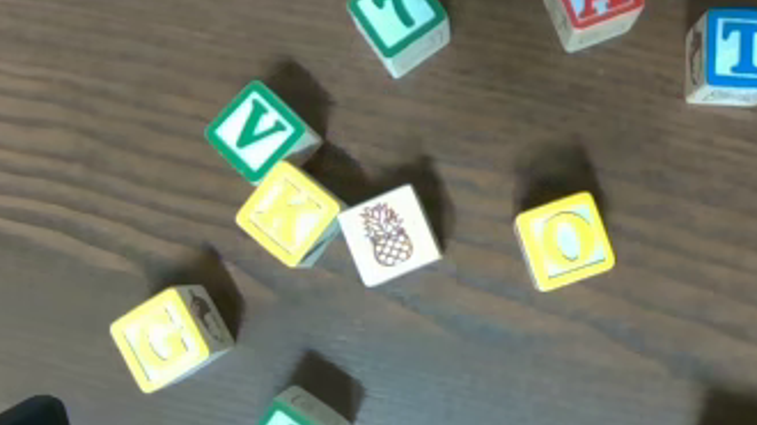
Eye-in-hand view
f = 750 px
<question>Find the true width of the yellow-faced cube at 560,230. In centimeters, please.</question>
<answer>3.1 centimetres</answer>
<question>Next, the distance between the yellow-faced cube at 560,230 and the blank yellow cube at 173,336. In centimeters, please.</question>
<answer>15.0 centimetres</answer>
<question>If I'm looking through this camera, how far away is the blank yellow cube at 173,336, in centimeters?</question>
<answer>28.0 centimetres</answer>
